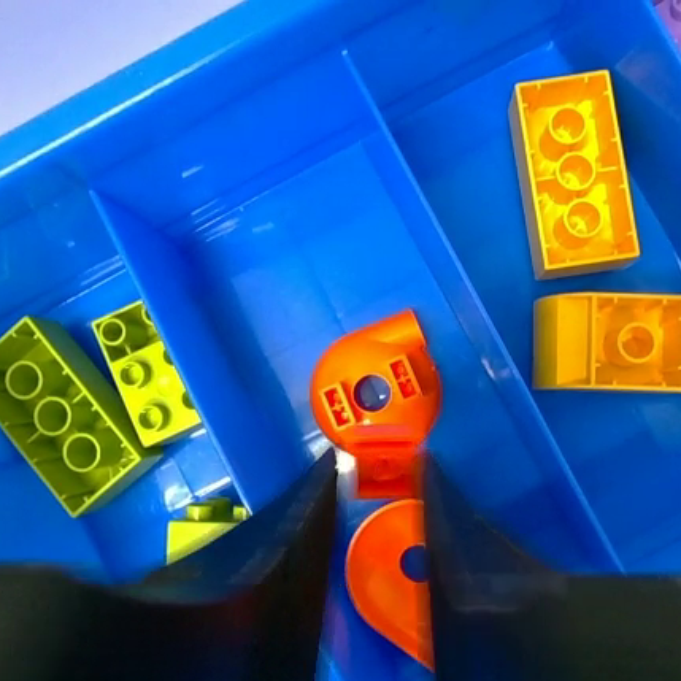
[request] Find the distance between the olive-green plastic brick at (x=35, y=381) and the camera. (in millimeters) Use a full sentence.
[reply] The olive-green plastic brick at (x=35, y=381) is at a depth of 213 millimeters.
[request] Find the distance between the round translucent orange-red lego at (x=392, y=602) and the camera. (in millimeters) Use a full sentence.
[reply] The round translucent orange-red lego at (x=392, y=602) is at a depth of 210 millimeters.
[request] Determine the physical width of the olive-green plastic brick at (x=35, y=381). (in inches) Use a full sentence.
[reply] The olive-green plastic brick at (x=35, y=381) measures 1.4 inches across.
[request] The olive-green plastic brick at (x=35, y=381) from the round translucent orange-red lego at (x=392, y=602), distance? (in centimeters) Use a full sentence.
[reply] Going straight from the olive-green plastic brick at (x=35, y=381) to the round translucent orange-red lego at (x=392, y=602) covers 14.5 centimeters.
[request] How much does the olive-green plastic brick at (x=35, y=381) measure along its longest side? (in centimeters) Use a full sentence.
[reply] The real-world length of the olive-green plastic brick at (x=35, y=381) comes to approximately 6.6 centimeters.
